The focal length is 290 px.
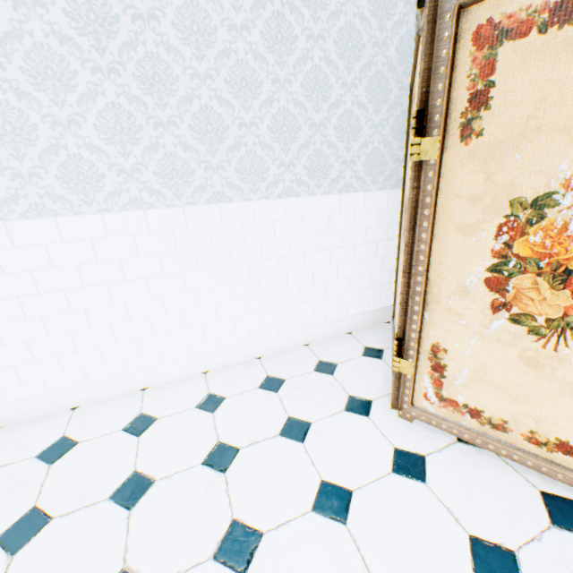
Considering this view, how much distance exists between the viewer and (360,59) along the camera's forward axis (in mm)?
1840

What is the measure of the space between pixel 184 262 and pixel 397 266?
160cm

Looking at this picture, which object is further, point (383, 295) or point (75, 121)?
point (383, 295)

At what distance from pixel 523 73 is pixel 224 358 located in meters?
2.12

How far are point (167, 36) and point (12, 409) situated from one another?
2.29 m

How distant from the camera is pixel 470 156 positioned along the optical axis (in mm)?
1064

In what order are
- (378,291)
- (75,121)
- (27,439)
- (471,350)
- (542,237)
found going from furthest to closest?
1. (378,291)
2. (27,439)
3. (75,121)
4. (471,350)
5. (542,237)

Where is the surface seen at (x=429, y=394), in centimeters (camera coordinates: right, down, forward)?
(74, 56, 148)

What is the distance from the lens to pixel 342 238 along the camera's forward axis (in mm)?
2207

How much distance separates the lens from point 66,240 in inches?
62.0

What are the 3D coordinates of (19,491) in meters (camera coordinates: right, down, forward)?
(-1.26, 0.97, 1.35)

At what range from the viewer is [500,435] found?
1.32 m

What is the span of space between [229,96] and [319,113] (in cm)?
58

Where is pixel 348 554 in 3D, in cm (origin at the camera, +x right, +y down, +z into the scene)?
(23, 99, 105)

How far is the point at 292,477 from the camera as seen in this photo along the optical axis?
1.34 m

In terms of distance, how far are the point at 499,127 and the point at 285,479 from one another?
166 cm

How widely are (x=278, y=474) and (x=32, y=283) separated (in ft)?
5.42

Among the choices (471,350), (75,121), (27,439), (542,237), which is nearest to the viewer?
(542,237)

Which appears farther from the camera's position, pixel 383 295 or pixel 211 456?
pixel 383 295

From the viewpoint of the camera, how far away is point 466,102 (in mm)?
1022

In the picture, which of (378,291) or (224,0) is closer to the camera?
(224,0)

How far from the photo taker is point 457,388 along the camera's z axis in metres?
1.38

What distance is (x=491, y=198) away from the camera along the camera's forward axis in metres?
1.07
